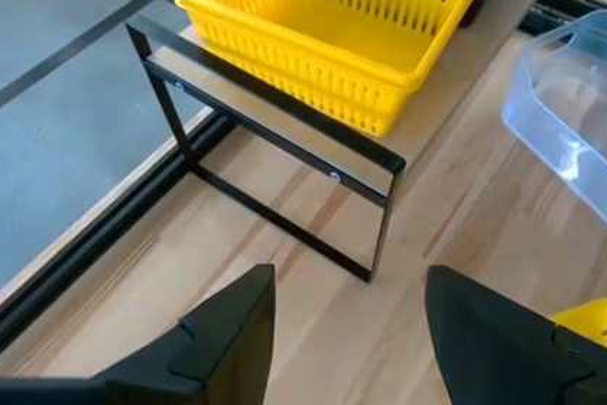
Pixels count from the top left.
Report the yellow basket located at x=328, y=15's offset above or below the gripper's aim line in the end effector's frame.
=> 7.0 cm up
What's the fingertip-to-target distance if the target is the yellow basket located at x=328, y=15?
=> 28.2 cm
